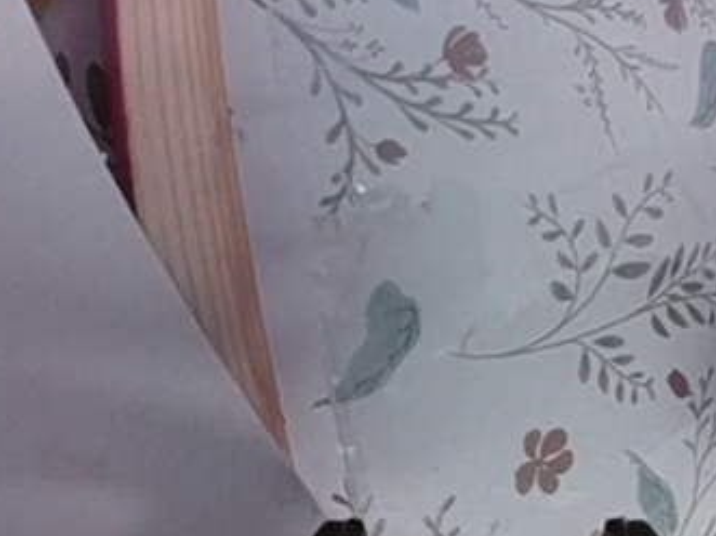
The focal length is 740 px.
Estimate how far from the lens the surface at 141,141 is. In inches, please. Number only.
4.2
Give me the depth of the surface at 1,130. In inches, please. Number only.
3.9
The surface at 52,413 or the surface at 329,323: which one is farther away from the camera?
surface at 329,323
Tell me the distance from the viewpoint to the surface at 535,59. In inches, please. Number only.
6.5
From the camera's point of view, is the surface at 652,381 more than 4 in away?
Yes.
Please estimate how far the surface at 1,130 lies from the surface at 87,264. In inches, please. Number only.
0.9
What's the as-the-crow-flies distance from the surface at 141,141 to the surface at 652,381 (inches)? Number only.
5.3
How far back from the lens is the surface at 87,264 (inches)? Number only.
4.0
